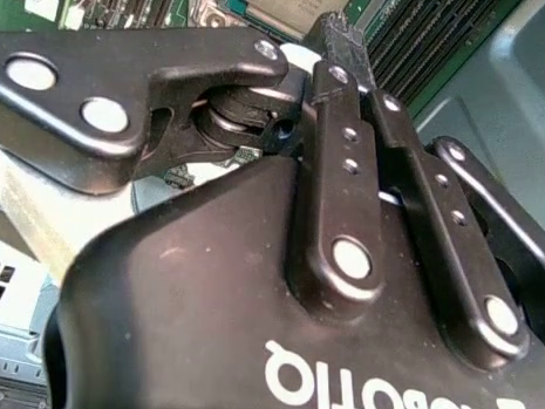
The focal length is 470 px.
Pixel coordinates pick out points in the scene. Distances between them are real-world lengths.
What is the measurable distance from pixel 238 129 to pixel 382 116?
3.3 cm

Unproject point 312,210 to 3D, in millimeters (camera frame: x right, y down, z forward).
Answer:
(6, 1, 67)

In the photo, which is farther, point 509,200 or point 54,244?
point 509,200

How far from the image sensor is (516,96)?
189mm

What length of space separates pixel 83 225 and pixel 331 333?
3.8 centimetres

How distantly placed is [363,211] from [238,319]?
2.7 cm

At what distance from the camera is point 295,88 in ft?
0.348

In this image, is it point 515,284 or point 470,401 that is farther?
point 515,284

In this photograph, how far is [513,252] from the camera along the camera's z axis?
9.6 centimetres

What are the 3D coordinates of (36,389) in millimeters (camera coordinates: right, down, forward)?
(-152, 119, 300)

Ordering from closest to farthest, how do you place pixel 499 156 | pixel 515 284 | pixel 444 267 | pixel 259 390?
1. pixel 259 390
2. pixel 444 267
3. pixel 515 284
4. pixel 499 156

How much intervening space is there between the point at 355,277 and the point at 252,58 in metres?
0.057

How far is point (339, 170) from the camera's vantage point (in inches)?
3.02

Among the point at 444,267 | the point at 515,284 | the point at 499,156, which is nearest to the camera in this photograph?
the point at 444,267

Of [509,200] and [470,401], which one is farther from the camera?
[509,200]

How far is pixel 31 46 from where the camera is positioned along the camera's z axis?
7.0 centimetres

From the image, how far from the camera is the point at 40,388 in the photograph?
0.299m

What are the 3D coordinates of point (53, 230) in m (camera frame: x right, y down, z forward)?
(-0.031, 0.004, 0.066)

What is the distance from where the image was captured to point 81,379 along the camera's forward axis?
0.165 feet

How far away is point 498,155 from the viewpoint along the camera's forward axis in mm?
186

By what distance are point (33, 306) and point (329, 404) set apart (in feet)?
0.817

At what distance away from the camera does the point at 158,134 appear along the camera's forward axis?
93 millimetres
